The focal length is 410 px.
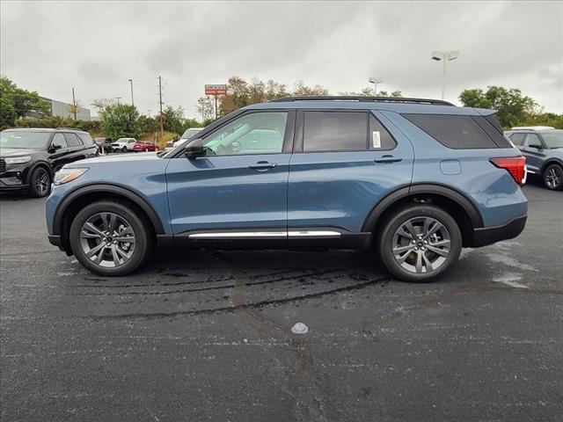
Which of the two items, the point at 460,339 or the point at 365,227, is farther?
the point at 365,227

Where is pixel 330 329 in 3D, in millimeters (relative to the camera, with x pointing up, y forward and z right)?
(-903, 3121, 372)

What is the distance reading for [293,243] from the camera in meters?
3.95

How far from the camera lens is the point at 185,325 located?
318 cm

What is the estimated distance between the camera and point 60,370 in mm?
2586

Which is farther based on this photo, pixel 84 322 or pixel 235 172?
pixel 235 172

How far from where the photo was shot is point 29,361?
2686mm

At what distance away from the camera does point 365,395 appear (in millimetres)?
2340

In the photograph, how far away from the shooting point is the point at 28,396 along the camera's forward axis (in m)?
2.32

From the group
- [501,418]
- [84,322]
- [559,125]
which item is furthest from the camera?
[559,125]

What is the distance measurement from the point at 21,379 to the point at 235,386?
1.31m

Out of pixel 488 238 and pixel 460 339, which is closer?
pixel 460 339

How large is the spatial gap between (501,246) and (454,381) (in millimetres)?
3523

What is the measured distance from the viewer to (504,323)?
3.19 m

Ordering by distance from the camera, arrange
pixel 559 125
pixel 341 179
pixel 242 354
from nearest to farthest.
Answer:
pixel 242 354 < pixel 341 179 < pixel 559 125

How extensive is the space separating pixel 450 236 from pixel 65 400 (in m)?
3.40

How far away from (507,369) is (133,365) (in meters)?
2.38

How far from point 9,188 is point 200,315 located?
8.25m

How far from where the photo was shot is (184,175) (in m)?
3.94

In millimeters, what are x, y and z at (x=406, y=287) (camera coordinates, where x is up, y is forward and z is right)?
(-743, 3949, 1210)

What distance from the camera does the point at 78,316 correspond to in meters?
3.36

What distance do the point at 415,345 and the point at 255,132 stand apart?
2.42 metres

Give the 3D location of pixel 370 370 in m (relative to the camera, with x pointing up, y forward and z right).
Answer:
(-1.00, 2.57, 0.56)
